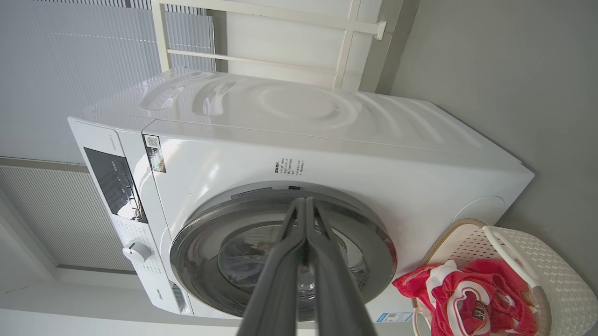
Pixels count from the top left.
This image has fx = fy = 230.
Prompt: Compared with pixel x=528, y=140, is pixel x=279, y=34 farther from the camera?
Response: yep

Prompt: Compared with pixel x=61, y=22, is pixel x=427, y=294 farther from the camera?
Response: nope

Prompt: Compared with pixel x=131, y=119, is pixel x=84, y=291 farther from the camera?
Response: yep

Prompt: Please report the distance between the lens and pixel x=401, y=250. Report lengths in cm. Digits only.
Response: 54.4

Prompt: Measure how far pixel x=61, y=22 and pixel x=84, y=291 are from each other. Report lengths in cm. Digits only.
Response: 211.6

